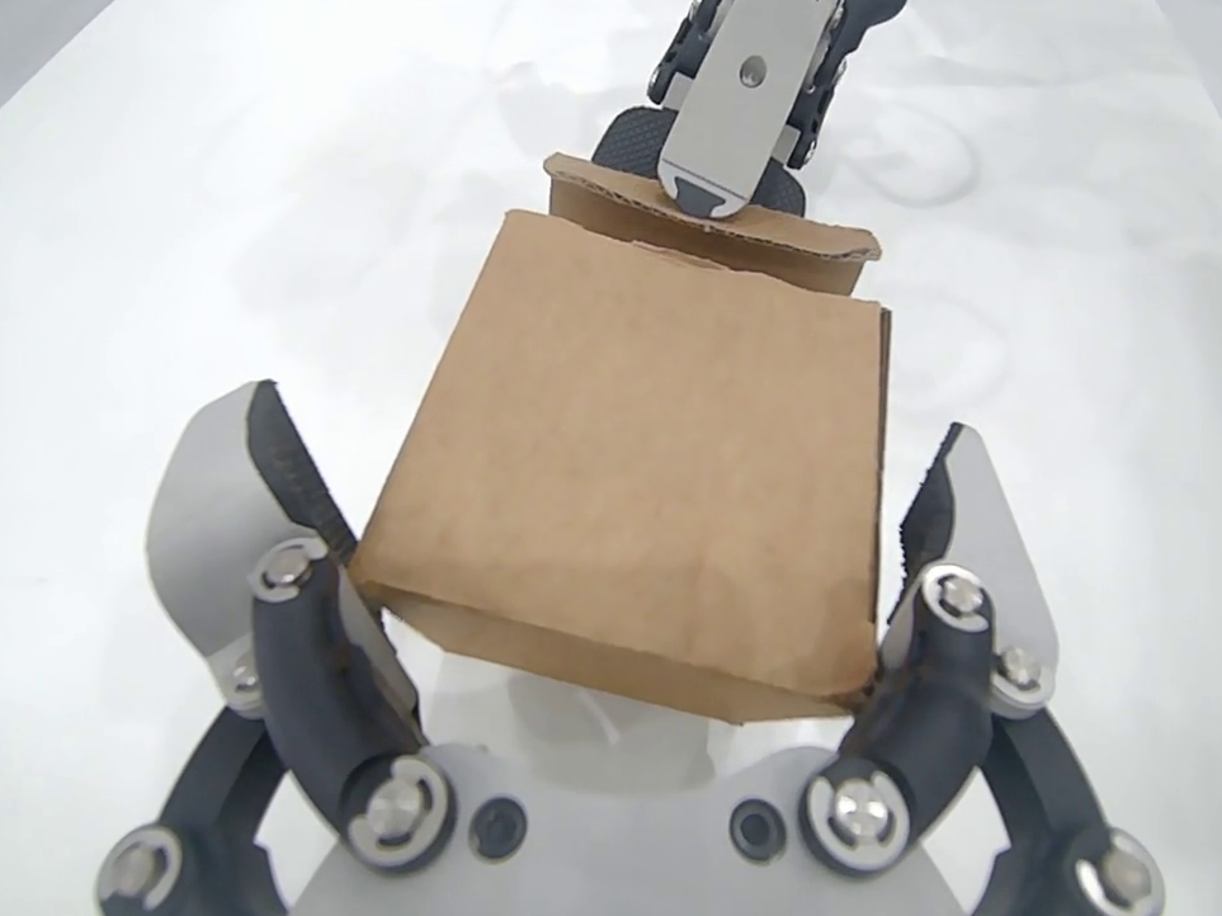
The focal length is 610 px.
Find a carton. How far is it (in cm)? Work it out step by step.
Pixel: (650, 484)
Opposite edges: (430, 385), (879, 497)
Apparent size = √((879 - 430)² + (497 - 385)²) = 463 px
Real size ≈ 8.0 cm
Depth = focal length × real size / apparent size = 610 × 8.0 / 463 = 10.5 cm
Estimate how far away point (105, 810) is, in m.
0.13
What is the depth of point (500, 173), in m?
0.24
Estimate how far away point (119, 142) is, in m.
0.23
